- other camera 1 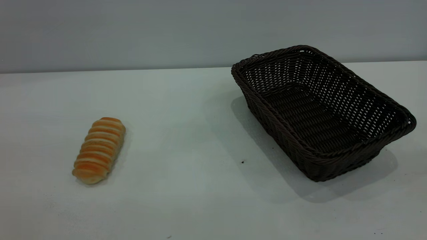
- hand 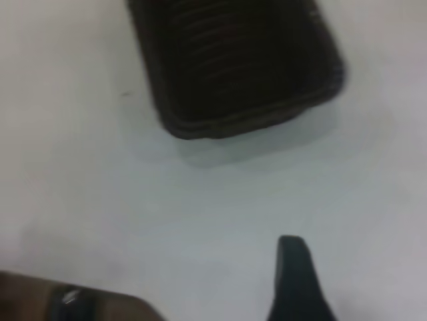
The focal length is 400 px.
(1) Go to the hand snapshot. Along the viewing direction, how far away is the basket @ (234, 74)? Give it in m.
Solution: That's 0.522 metres.
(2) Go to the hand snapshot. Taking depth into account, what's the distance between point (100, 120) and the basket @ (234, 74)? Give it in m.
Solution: Best guess: 0.183 metres.
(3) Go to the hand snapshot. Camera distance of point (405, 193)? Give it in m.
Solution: Roughly 0.454 metres from the viewpoint.
